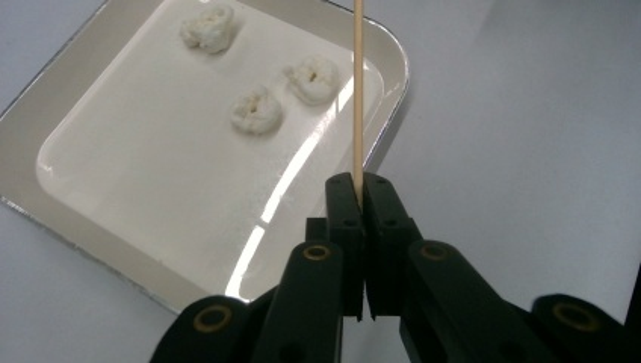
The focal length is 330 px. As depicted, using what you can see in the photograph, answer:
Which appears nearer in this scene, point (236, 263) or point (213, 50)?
point (236, 263)

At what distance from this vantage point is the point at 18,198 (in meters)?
0.138

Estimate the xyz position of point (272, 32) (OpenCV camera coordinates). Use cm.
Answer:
(-2.5, -7.9, 17.2)

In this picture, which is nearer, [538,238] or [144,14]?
[538,238]

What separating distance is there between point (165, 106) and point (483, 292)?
16.0 cm

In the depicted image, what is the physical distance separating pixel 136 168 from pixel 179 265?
2.01 inches

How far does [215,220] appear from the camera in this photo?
147 mm

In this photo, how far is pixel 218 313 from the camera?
5.6 cm

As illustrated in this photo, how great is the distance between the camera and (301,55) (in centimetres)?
16.8

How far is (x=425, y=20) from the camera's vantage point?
0.577 ft

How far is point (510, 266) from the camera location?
0.141m

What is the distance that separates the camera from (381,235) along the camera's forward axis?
7.3cm

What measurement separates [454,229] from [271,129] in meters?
0.096

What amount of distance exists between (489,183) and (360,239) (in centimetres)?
10.3

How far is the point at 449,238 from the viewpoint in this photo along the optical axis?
145 millimetres

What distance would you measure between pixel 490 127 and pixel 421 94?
37 millimetres

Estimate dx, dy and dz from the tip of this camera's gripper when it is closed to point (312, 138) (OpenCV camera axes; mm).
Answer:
(-14, -28, 42)

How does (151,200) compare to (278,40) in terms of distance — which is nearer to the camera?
(151,200)

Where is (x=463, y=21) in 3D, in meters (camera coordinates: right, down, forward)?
(0.076, -0.086, 0.175)

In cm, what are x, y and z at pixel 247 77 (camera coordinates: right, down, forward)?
(-3.7, -5.2, 16.5)

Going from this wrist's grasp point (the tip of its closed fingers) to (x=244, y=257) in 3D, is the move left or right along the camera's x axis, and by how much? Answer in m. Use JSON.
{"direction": "left", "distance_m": 0.043}

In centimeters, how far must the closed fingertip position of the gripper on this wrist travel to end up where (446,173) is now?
6.4

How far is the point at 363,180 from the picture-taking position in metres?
0.093

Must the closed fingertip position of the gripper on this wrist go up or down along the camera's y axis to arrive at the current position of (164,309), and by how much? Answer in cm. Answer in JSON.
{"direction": "down", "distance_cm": 4.7}

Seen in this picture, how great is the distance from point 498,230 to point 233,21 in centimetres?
16.8
